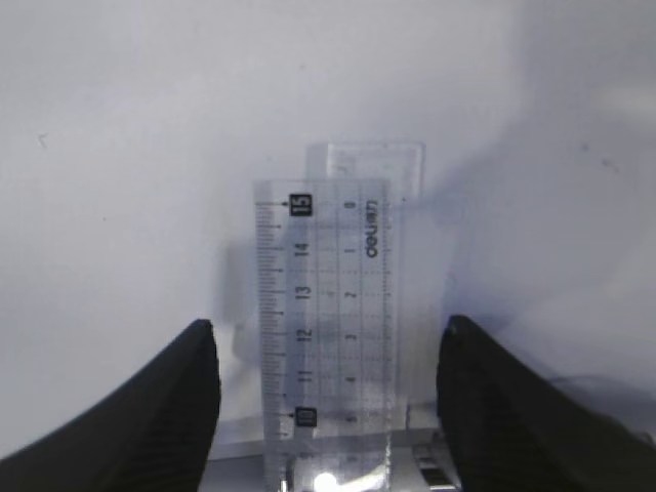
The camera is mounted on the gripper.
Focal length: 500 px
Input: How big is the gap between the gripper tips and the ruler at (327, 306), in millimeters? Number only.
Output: 9
